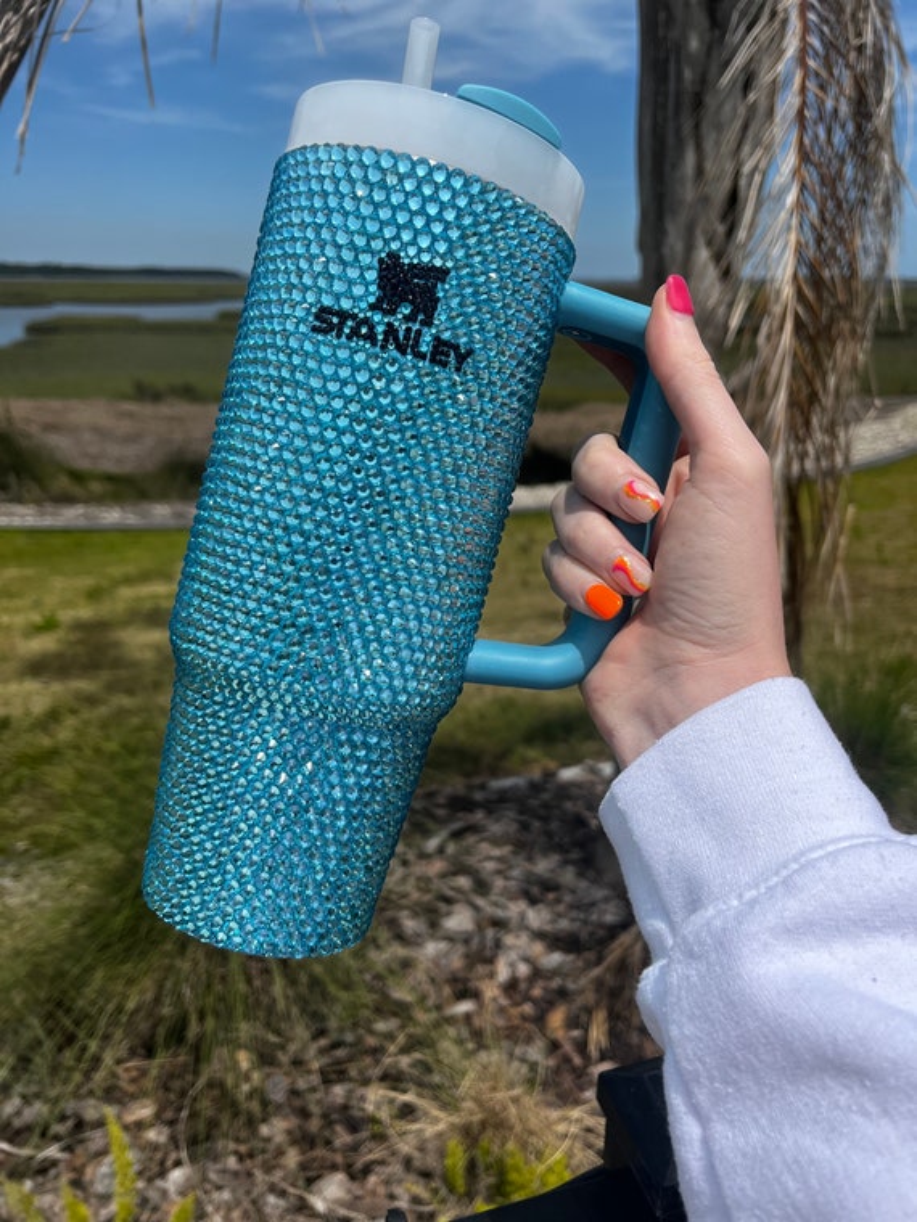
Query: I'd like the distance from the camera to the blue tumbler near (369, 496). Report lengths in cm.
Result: about 46.8 cm
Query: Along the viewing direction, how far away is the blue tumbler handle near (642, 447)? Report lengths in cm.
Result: about 54.0 cm
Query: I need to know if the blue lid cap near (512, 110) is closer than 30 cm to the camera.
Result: no
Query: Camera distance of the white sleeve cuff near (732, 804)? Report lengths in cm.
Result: about 47.3 cm
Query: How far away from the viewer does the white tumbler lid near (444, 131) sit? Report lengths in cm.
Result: about 45.8 cm
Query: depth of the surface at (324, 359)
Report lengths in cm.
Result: about 46.4 cm
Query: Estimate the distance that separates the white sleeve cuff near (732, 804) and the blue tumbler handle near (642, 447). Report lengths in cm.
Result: about 13.2 cm
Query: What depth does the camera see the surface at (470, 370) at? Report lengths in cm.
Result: about 47.0 cm
